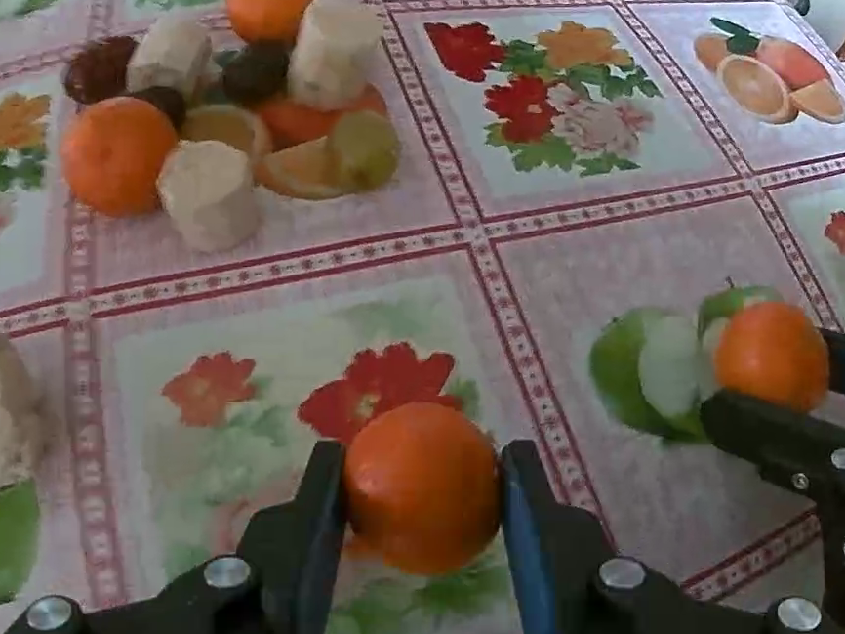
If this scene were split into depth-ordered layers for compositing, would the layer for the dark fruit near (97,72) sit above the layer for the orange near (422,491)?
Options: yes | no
no
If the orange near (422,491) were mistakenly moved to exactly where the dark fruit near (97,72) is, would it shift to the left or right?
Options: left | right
left
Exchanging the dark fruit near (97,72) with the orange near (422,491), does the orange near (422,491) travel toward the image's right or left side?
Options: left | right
left
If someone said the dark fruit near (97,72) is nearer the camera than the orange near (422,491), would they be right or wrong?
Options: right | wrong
wrong
